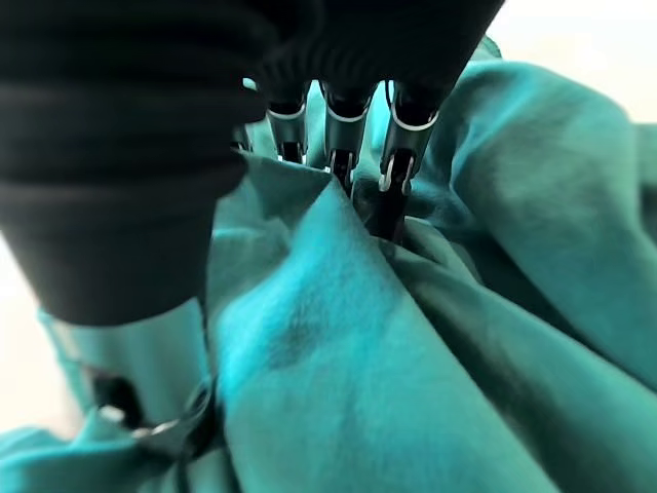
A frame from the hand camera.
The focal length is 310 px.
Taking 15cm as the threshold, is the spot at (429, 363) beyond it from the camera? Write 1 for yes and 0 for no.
0
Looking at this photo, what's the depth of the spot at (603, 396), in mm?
That's 79mm.
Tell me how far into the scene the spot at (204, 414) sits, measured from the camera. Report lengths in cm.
Somewhere near 8.0cm.
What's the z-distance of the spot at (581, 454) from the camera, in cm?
I'd estimate 7.7cm.
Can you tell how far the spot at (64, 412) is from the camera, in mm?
123mm.
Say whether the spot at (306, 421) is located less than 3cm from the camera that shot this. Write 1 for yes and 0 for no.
0
